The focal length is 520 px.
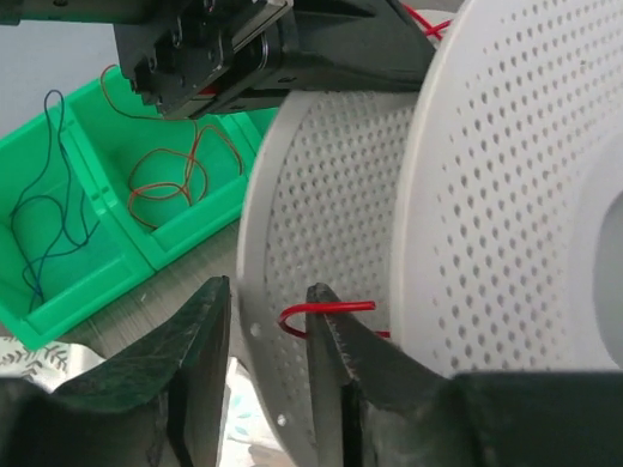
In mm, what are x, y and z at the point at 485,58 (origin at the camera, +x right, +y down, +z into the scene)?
(40, -40, 121)

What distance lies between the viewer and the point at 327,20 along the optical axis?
0.152 metres

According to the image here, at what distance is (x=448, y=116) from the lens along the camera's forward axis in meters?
0.114

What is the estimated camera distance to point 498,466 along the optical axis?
34 mm

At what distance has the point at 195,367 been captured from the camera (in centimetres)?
9.4

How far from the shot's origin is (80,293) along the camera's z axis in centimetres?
40.5

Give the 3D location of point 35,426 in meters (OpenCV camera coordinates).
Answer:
(-0.021, 0.015, 0.038)

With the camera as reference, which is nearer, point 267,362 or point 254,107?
point 267,362

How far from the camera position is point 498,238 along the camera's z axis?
0.388 ft

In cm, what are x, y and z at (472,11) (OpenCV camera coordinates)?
(3.7, -5.1, 12.1)

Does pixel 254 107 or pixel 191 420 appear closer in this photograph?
pixel 191 420

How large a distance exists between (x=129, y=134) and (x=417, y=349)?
1.489ft

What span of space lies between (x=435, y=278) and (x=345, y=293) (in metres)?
0.053

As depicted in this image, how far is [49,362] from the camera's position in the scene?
41.8 centimetres

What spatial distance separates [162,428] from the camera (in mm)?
67

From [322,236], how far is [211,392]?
6.1cm

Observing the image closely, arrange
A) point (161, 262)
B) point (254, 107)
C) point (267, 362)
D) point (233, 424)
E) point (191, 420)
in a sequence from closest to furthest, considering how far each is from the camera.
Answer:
point (191, 420)
point (267, 362)
point (254, 107)
point (233, 424)
point (161, 262)

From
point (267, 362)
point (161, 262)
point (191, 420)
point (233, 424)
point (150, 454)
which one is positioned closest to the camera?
point (150, 454)

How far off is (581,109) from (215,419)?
12.1cm

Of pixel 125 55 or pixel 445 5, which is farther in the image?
pixel 445 5

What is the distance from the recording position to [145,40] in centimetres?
14.4

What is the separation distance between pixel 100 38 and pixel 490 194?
0.593 metres

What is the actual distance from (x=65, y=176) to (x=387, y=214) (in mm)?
422
